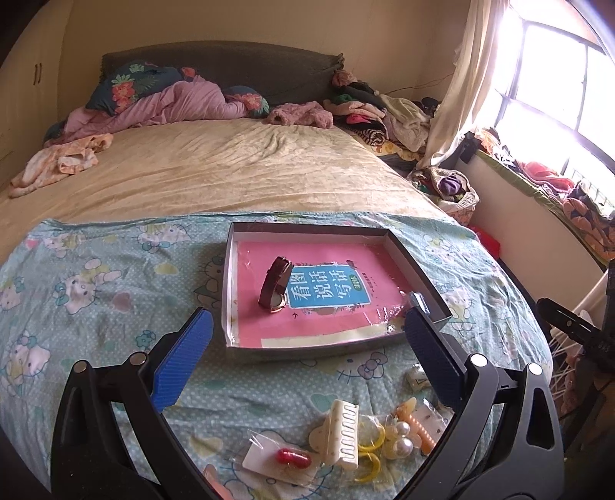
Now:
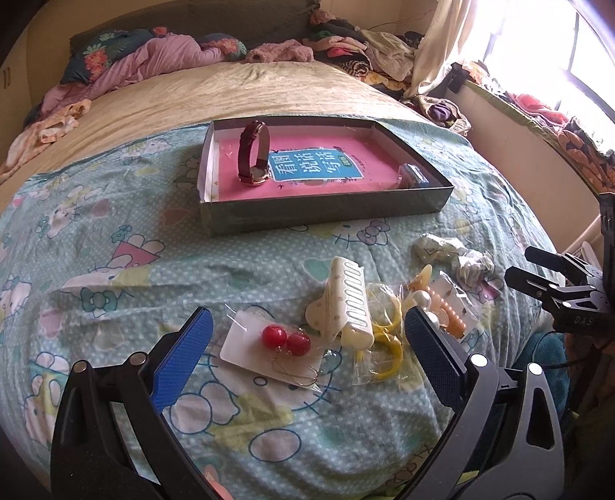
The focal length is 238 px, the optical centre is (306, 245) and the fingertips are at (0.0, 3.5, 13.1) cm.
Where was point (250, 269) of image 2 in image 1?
[267, 403]
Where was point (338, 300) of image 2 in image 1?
[335, 440]
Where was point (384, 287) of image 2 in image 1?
[374, 419]
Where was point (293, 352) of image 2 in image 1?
[298, 466]
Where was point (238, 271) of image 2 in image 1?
[257, 403]
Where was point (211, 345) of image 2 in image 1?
[233, 455]
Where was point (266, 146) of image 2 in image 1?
[287, 279]
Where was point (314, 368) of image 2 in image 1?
[312, 475]
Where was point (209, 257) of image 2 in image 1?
[232, 387]
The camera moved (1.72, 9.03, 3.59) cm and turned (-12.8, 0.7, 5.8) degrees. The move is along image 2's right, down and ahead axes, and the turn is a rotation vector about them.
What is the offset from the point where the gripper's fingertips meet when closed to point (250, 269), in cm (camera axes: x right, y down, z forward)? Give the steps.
Same point in image 1: (267, 403)
Lens distortion: too large to triangulate
Depth ≈ 18.3 cm
Right of the camera ≈ -4.5 cm
Down from the camera ≈ 1.9 cm
From the fingertips = (right, down, depth) - fingertips = (-4.5, 1.9, 18.3) - (0.0, 3.5, 13.1) = (-4.5, -1.6, 5.2) cm
Between the fingers? no
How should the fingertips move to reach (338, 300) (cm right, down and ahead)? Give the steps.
Same point in image 1: (335, 440)
Lens distortion: too large to triangulate
Depth ≈ 14.8 cm
Right of the camera = (x - centre x) × depth / focal length = (338 - 306) × 14.8 / 238 = 2.0 cm
Down from the camera = (y - centre y) × depth / focal length = (300 - 245) × 14.8 / 238 = 3.4 cm
From the fingertips = (right, down, depth) - fingertips = (2.0, 3.4, 14.8) - (0.0, 3.5, 13.1) = (2.0, -0.1, 1.7) cm
Between the fingers? no
